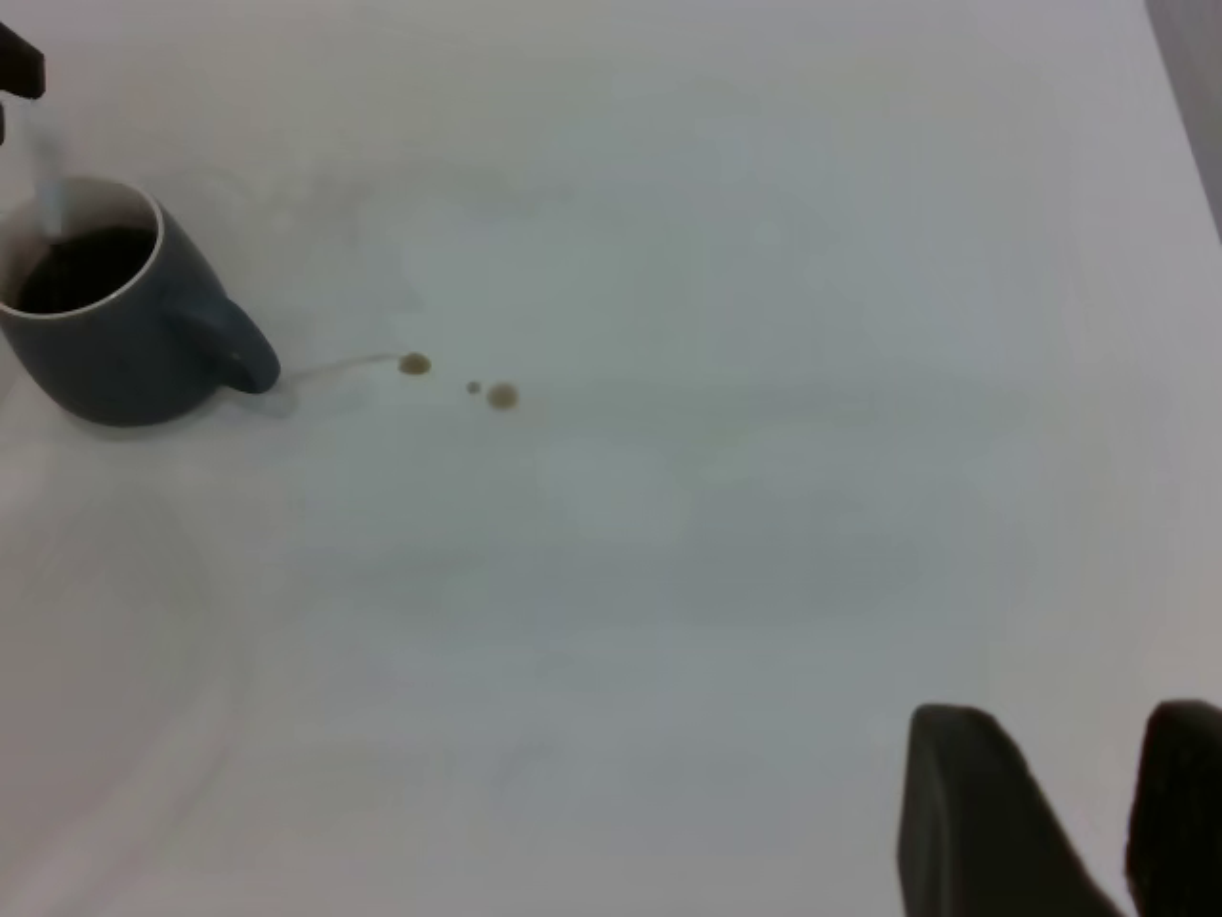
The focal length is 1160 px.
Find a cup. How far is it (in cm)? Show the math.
Pixel: (128, 358)
Edge pixels: (37, 379), (199, 255)
Apparent size = √((199 − 37)² + (379 − 255)²) = 204 px
Actual size ≈ 9.2 cm
Distance from the camera = focal length × actual size ÷ apparent size = 1160 × 9.2 ÷ 204 = 52.3 cm
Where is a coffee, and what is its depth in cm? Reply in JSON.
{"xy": [83, 268], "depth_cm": 53.3}
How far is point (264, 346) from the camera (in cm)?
55.4
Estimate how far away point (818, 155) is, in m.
0.644
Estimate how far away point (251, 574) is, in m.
0.521
